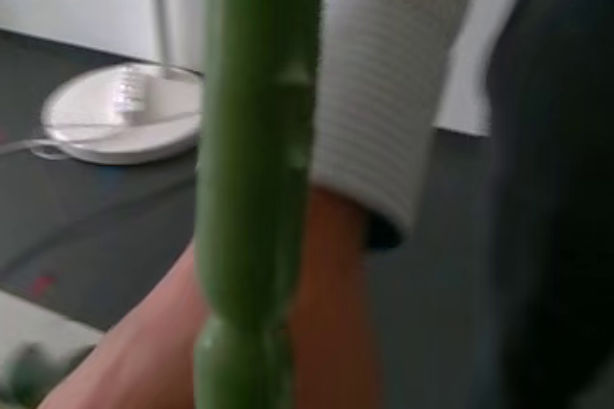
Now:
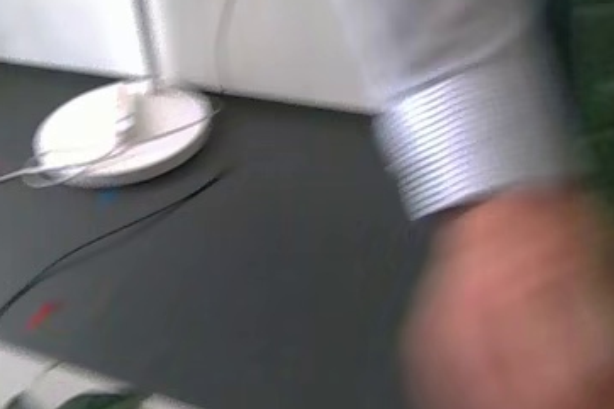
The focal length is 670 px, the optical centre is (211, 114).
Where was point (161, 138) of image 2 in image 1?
[168, 122]
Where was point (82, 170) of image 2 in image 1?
[88, 146]
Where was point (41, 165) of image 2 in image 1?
[48, 138]
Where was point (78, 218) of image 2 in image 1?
[81, 192]
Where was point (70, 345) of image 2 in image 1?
[65, 314]
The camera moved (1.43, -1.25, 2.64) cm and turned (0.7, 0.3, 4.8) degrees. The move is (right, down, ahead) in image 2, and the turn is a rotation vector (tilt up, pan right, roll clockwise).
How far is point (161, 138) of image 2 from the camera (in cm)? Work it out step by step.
In image 1: (168, 122)
Lens distortion: small
With the camera's turn undone = (168, 122) rotated by (-0.7, -0.3, -4.8) degrees = (166, 134)
Parallax in x = 166 − 161 = 5 px, too small to triangulate
Depth ≈ 207.6 cm
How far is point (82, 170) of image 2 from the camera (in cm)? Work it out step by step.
In image 1: (88, 146)
Lens distortion: small
With the camera's turn undone = (88, 146) rotated by (-0.7, -0.3, -4.8) degrees = (88, 165)
Parallax in x = 88 − 82 = 6 px, too small to triangulate
Depth ≈ 198.5 cm
